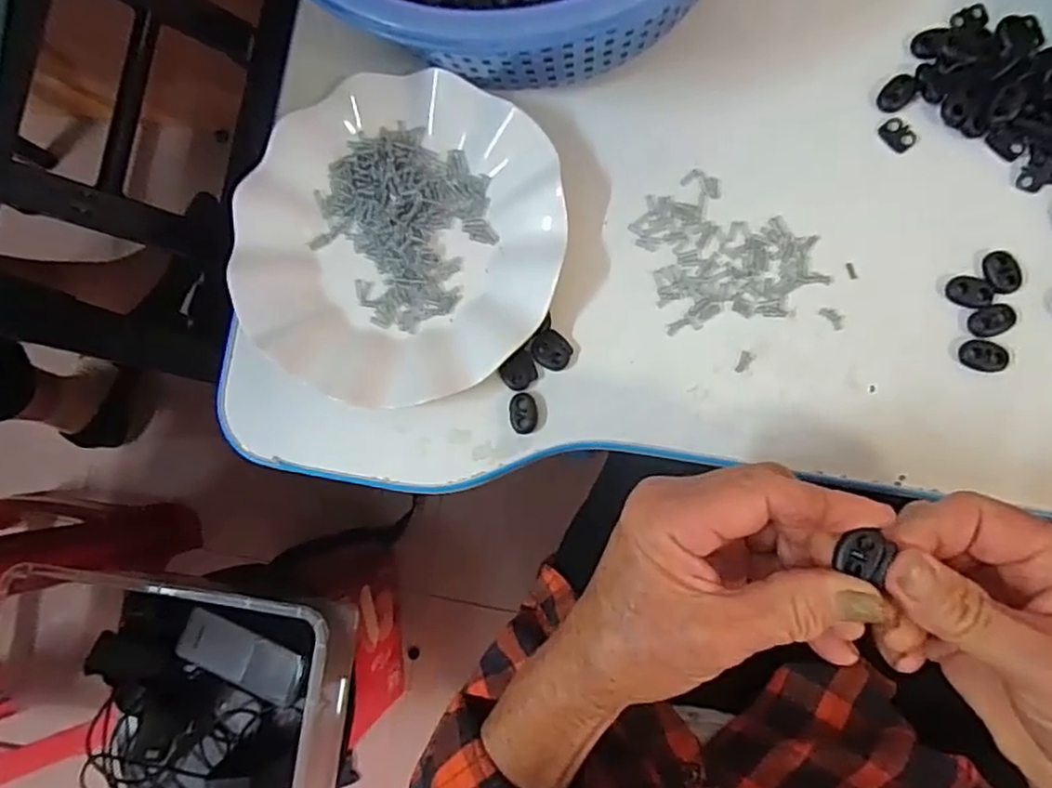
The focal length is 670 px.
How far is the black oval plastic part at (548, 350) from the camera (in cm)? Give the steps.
Edge pixels: (534, 337), (568, 365)
True span ~ 2.4 cm
Apparent span = sqrt((568 - 534)**2 + (365 - 337)**2) = 44 px
Distance = focal length * true span / apparent span = 670 * 2.4 / 44 = 36.5 cm
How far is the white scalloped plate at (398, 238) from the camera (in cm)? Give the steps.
Edge pixels: (234, 238), (568, 238)
True span ~ 18.4 cm
Apparent span = 568 - 234 = 334 px
Distance = focal length * true span / apparent span = 670 * 18.4 / 334 = 36.9 cm
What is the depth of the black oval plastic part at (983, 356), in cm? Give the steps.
Edge pixels: (958, 350), (1009, 361)
True span ~ 2.6 cm
Apparent span = sqrt((1009 - 958)**2 + (361 - 350)**2) = 52 px
Distance = focal length * true span / apparent span = 670 * 2.6 / 52 = 33.5 cm
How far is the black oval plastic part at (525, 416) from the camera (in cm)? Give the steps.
Edge pixels: (523, 392), (523, 434)
True span ~ 2.3 cm
Apparent span = 434 - 392 = 42 px
Distance = focal length * true span / apparent span = 670 * 2.3 / 42 = 36.7 cm
